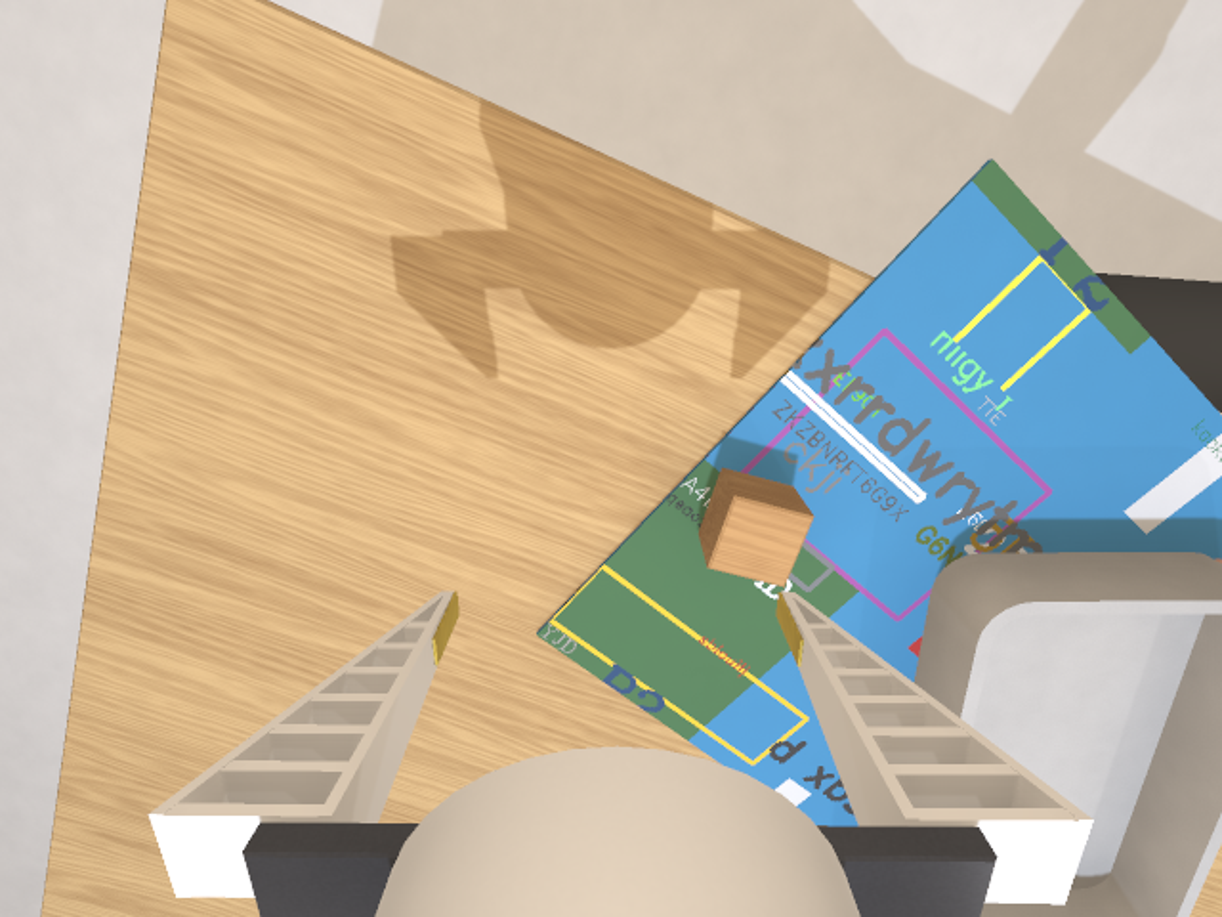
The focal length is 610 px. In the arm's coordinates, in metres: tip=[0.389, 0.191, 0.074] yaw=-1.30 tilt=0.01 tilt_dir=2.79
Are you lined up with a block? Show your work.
Block: at (753, 528)
Going straight down, the gripper lands at: (618, 474)
Offset right in the image: about 0.053 m
Offset up in the image: about -0.008 m
Image right, in the arm's axes = (cos(yaw), sin(yaw)) = (cos(-1.30), sin(-1.30)) = (0.267, -0.964)
Image up, in the arm's axes = (-sin(yaw), cos(yaw)) = (0.964, 0.267)
Move = offset right * image right + offset up * image up = 0.053 * (0.267, -0.964) + (-0.008) * (0.964, 0.267) = (0.006, -0.053) m
Goal = tip + move = (0.389, 0.191) + (0.006, -0.053) = (0.395, 0.138) m
Length of the move = sqrt(0.006^2 + (-0.053)^2) = 0.053 m
Lined up (within 0.02 m)? 0.053 >= 0.02, so no
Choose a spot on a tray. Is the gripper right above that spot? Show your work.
Tray: at (1096, 705)
Going straight down, the gripper lands at: (618, 474)
Offset right in the image: about 0.235 m
Offset up in the image: about -0.119 m
Image right, in the arm's axes = (cos(yaw), sin(yaw)) = (cos(-1.30), sin(-1.30)) = (0.267, -0.964)
Image up, in the arm's axes = (-sin(yaw), cos(yaw)) = (0.964, 0.267)
Move = offset right * image right + offset up * image up = 0.235 * (0.267, -0.964) + (-0.119) * (0.964, 0.267) = (-0.052, -0.258) m
Goal = tip + move = (0.389, 0.191) + (-0.052, -0.258) = (0.337, -0.067) m
Length of the move = sqrt((-0.052)^2 + (-0.258)^2) = 0.263 m
Lined up (within 0.02 m)? 0.263 >= 0.02, so no
